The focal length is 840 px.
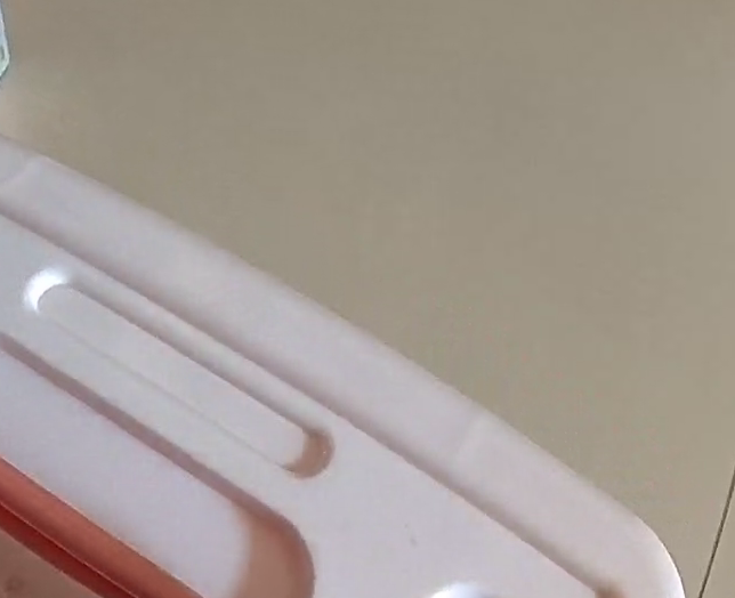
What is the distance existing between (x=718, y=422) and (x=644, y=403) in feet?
0.150

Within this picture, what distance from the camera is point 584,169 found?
0.500m

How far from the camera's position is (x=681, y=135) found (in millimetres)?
541

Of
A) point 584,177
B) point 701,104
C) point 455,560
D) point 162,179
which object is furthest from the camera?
point 701,104

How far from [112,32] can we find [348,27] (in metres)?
0.147

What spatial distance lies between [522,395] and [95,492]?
0.886 ft

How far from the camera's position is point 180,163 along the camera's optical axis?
44.4cm

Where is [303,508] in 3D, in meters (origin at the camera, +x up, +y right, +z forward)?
(-0.042, -0.013, 0.169)

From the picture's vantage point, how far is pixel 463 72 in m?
0.528

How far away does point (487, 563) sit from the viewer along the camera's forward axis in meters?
0.169

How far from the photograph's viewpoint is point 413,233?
1.461ft

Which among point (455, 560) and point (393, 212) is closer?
point (455, 560)

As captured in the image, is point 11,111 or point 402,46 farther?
point 402,46

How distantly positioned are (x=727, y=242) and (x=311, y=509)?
40.8 cm

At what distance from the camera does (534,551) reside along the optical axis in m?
0.171

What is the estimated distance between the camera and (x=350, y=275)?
16.62 inches

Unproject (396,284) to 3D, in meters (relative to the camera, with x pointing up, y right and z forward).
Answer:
(0.007, 0.014, 0.425)

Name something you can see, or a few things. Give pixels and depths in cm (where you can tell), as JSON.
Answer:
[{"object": "lid", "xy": [477, 522], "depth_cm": 17.3}, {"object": "handle", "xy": [32, 499]}]
